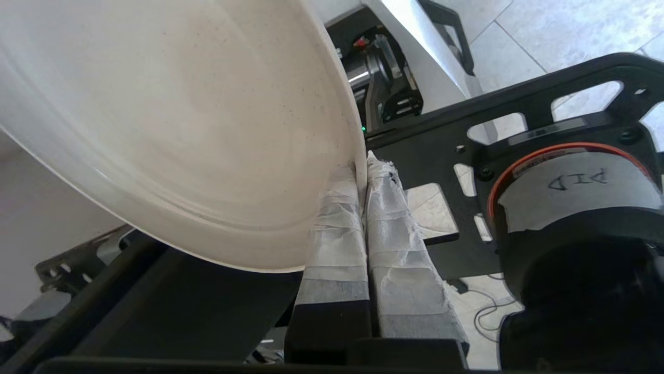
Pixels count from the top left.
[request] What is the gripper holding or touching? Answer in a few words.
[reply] A round white plate
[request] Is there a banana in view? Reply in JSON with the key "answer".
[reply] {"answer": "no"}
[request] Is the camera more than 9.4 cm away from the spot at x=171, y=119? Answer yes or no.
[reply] yes
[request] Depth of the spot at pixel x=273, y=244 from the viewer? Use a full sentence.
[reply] The camera is separated from the spot at pixel x=273, y=244 by 21.7 cm.
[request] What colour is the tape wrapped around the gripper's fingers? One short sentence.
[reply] The tape is whitish grey.
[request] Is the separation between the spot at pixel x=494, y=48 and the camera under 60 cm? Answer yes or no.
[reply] no
